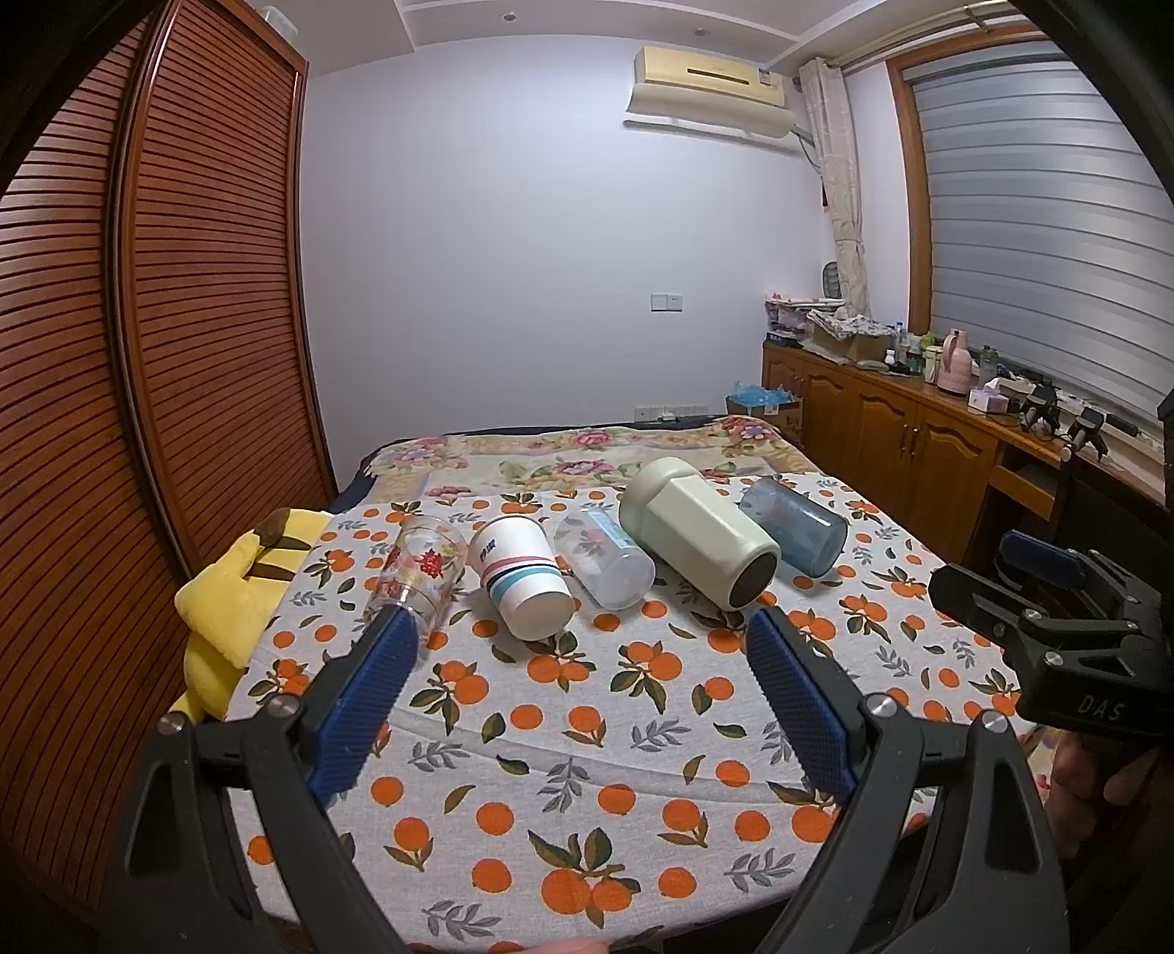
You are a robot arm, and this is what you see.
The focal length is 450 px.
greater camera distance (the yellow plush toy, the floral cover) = floral cover
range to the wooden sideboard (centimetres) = 128.5
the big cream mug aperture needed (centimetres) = 7.2
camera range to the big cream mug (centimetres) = 34.0
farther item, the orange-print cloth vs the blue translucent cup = blue translucent cup
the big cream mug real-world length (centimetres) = 14.9
